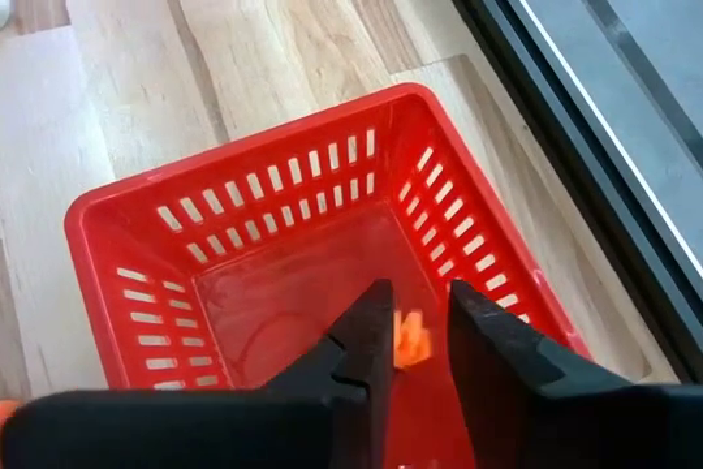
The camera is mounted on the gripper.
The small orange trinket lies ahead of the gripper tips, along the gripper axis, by four centimetres.
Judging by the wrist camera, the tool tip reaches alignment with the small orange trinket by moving down.
